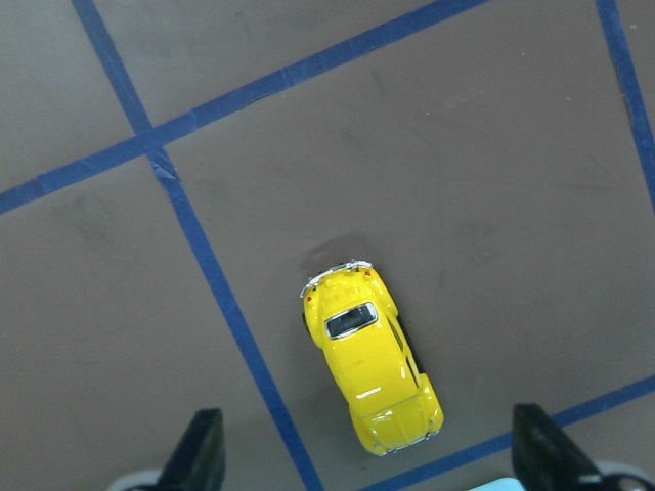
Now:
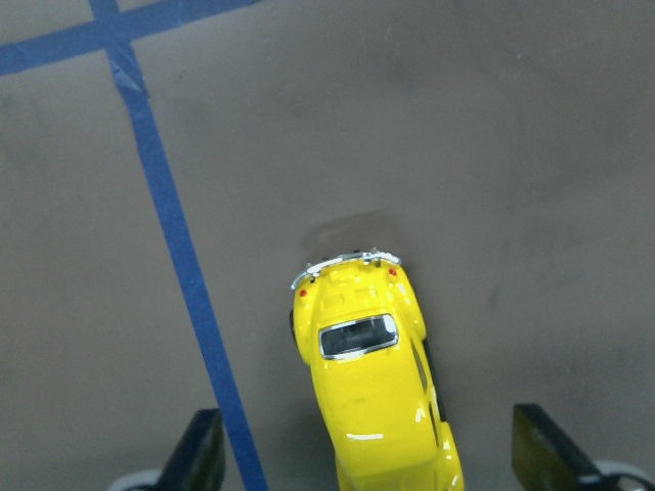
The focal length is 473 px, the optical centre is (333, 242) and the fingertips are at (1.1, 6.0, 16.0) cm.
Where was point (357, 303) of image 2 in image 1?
[347, 298]
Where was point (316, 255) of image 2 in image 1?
[314, 270]
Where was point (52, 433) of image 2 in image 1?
[139, 435]
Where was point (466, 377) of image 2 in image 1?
[432, 339]
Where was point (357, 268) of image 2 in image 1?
[343, 275]
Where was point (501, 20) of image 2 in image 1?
[411, 93]
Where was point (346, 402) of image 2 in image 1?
[350, 365]
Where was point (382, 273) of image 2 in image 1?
[361, 275]
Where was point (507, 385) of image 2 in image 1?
[461, 339]
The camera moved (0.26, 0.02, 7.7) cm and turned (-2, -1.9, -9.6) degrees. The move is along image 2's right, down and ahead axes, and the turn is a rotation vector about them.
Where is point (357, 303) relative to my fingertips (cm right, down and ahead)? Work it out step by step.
Same point in image 1: (347, 298)
Lens distortion: small
With the camera's turn undone = (347, 298) rotated by (2, 1.9, 9.6) degrees = (354, 284)
Parallax in y = 284 - 303 = -19 px
Pixels from centre = 284 - 242 = 42 px
Depth = (focal length · move down - pixels from centre · move ahead) / parallax = (473 · 0.02 - 42 · 7.7) / (-19) = (9.46 - 323.4) / (-19) = -313.94 / (-19) = 16.5 cm
Right of the camera = (x - centre x) · depth / focal length = (357 - 333) · 16.5 / 473 = 0.8 cm
Down from the camera = (y - centre y) · depth / focal length = (303 - 242) · 16.5 / 473 = 2.1 cm
Offset = (right, down, depth) - fingertips = (0.8, 2.1, 16.5) - (1.1, 6.0, 16.0) = (-0.3, -3.9, 0.5) cm
Is that point where the fingertips would close? no
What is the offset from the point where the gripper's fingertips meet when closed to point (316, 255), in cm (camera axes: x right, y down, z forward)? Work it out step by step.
Same point in image 1: (314, 270)
Lens distortion: small, but the parallax is too slight for a reliable depth
Depth by eye ≈ 18.4 cm
Right of the camera = (x - centre x) · depth / focal length = (316 - 333) · 18.4 / 473 = -0.7 cm
Down from the camera = (y - centre y) · depth / focal length = (255 - 242) · 18.4 / 473 = 0.5 cm
Offset = (right, down, depth) - fingertips = (-0.7, 0.5, 18.4) - (1.1, 6.0, 16.0) = (-1.8, -5.5, 2.4) cm
Is that point where the fingertips would close? no
